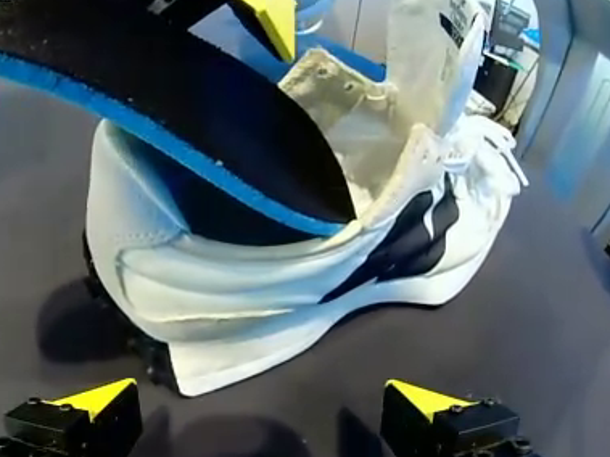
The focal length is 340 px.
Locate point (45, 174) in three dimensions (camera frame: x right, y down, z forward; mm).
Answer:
(-237, -56, 247)

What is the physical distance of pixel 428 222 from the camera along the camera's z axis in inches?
6.25

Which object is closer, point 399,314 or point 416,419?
point 416,419

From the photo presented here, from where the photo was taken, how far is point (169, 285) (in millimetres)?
104

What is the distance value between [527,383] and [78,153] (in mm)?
414

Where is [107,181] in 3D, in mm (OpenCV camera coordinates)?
(-56, -15, 86)

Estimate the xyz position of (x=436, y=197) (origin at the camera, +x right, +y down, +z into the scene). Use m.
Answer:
(0.065, -0.016, 0.160)

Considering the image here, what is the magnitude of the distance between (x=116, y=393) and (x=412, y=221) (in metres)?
0.138

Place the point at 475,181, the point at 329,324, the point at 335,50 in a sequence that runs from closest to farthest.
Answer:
1. the point at 329,324
2. the point at 475,181
3. the point at 335,50

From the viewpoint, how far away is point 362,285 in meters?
0.168

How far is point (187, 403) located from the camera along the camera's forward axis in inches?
5.60

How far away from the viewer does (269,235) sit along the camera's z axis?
0.352 feet

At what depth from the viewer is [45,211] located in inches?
8.47

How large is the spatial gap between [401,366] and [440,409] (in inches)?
3.85

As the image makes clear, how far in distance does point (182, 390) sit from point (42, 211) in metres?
0.195

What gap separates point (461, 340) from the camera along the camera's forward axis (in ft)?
0.611

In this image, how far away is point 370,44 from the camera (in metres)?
2.375

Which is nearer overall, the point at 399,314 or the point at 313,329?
the point at 313,329

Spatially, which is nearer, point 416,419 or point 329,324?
point 416,419

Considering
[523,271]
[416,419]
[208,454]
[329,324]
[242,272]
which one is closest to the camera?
[416,419]

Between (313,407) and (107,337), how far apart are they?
118 mm

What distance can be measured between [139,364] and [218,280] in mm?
91

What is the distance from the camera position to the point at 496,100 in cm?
210.1
